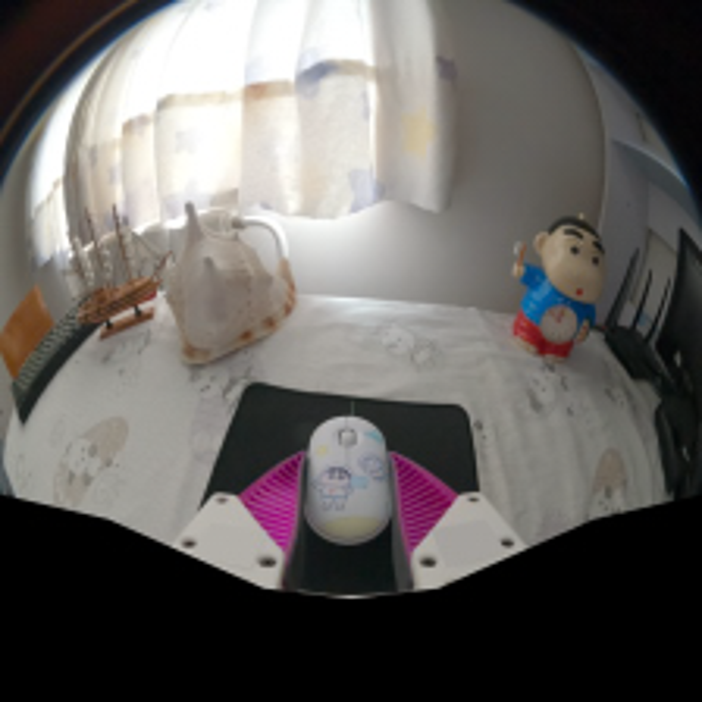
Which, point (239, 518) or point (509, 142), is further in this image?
point (509, 142)

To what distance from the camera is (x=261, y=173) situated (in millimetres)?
448

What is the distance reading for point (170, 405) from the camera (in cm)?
26.8

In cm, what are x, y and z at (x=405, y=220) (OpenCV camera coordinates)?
(12.7, -30.1, 58.2)

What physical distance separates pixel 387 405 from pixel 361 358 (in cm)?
7.9

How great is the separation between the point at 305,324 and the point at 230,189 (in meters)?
0.437

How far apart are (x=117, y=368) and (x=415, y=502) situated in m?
0.434

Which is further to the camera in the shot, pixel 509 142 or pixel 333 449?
pixel 509 142

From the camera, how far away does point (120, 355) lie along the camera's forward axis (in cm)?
32.0

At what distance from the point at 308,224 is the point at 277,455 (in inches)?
21.20

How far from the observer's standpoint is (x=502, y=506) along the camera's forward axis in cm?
20.0

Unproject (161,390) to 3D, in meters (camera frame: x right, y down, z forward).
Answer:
(-0.240, 0.051, 0.283)

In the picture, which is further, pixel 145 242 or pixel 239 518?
pixel 145 242

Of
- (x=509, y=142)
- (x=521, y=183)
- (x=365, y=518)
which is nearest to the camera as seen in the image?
(x=365, y=518)

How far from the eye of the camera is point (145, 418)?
0.249 meters

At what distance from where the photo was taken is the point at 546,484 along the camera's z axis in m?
0.208

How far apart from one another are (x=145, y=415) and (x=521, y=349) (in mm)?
531

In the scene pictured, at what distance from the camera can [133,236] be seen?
1.008 ft

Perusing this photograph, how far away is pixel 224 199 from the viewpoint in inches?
21.49

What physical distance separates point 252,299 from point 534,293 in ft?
1.326

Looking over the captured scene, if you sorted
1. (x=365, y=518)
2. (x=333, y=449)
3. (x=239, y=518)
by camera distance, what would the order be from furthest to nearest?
(x=333, y=449), (x=365, y=518), (x=239, y=518)

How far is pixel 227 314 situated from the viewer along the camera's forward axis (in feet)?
1.019

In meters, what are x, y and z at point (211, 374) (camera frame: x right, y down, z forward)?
(-0.175, 0.031, 0.311)
